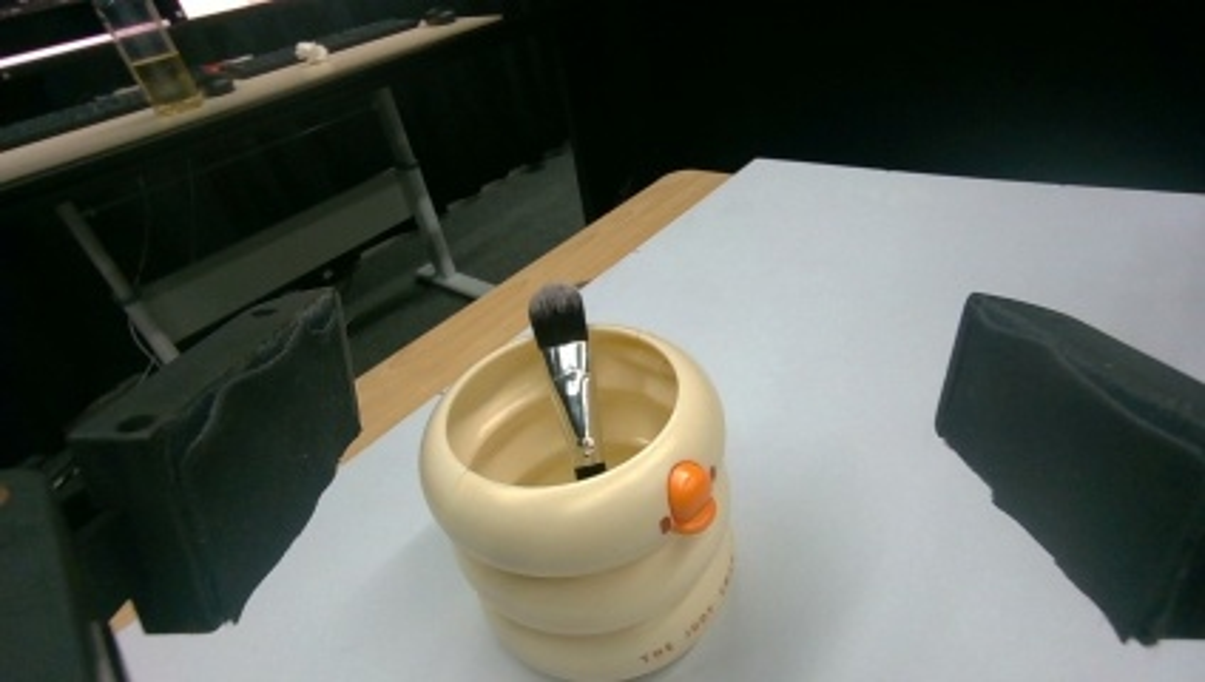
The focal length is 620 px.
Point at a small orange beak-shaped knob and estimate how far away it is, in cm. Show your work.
Position in the image: (692, 504)
Endpoints: (692, 461), (692, 532)
Span in pixels = 532 - 461 = 71 px
Actual span ≈ 2.1 cm
Distance = focal length × actual span / span in pixels = 620 × 2.1 / 71 = 18.3 cm
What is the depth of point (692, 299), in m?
0.426
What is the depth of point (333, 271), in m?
2.075
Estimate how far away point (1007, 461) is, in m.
0.077
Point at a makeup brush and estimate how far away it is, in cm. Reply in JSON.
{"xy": [558, 311], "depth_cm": 22.6}
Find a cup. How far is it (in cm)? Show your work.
Position in the image: (160, 75)
Endpoints: (125, 65), (170, 40)
Span in pixels = √((170 - 125)² + (65 - 40)²) = 51 px
Actual span ≈ 7.7 cm
Distance = focal length × actual span / span in pixels = 620 × 7.7 / 51 = 93.6 cm
